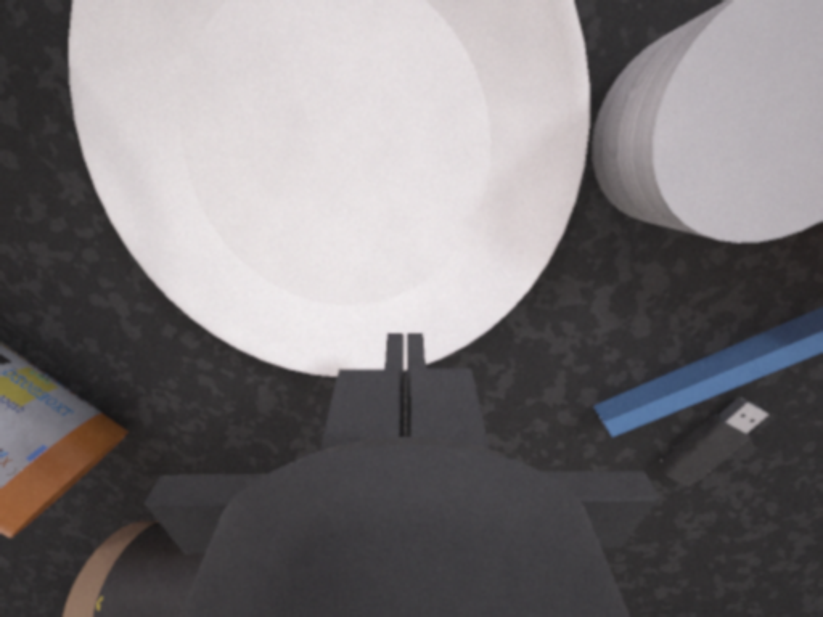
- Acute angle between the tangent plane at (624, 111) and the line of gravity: 0 degrees
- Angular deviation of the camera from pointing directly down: 22 degrees
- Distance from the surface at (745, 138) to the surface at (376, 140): 0.10 metres
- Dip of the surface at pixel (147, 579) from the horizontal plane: 65 degrees
